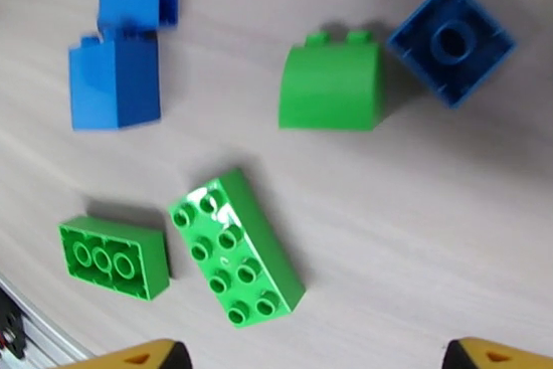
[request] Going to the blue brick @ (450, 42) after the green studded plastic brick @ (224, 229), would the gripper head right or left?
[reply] right
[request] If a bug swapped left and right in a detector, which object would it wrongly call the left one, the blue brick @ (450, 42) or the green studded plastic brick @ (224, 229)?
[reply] the blue brick
